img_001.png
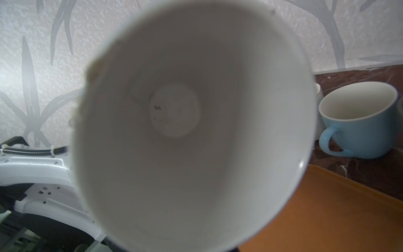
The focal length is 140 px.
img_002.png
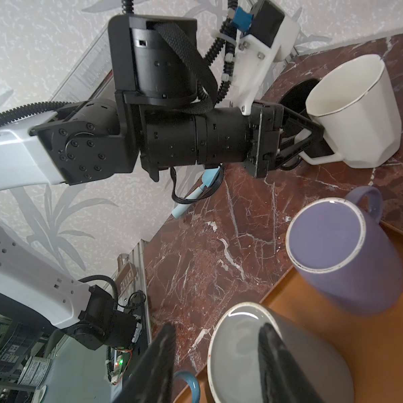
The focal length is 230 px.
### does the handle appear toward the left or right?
right

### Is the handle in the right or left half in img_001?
right

